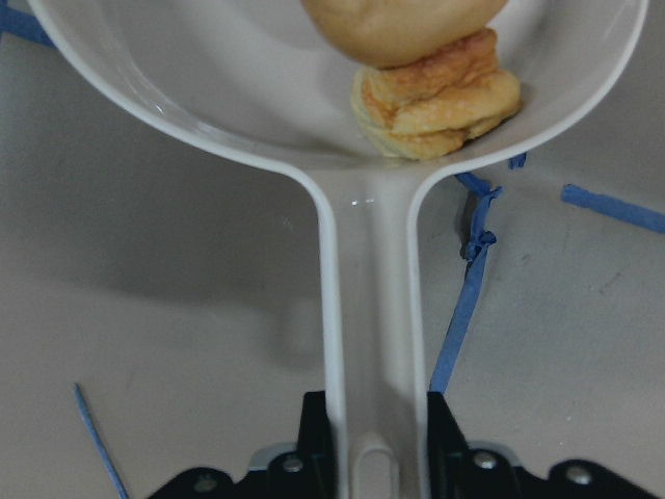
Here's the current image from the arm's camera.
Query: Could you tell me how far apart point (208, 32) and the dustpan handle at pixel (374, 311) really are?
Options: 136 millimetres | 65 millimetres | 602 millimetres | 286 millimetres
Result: 136 millimetres
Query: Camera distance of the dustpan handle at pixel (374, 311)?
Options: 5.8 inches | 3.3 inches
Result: 5.8 inches
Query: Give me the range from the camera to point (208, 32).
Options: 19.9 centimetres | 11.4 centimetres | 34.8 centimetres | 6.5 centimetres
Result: 19.9 centimetres
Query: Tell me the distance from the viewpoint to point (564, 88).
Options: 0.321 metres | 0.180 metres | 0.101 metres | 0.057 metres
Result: 0.180 metres
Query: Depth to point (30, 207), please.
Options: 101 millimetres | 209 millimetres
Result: 209 millimetres
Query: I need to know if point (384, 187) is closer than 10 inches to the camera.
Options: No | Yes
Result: Yes
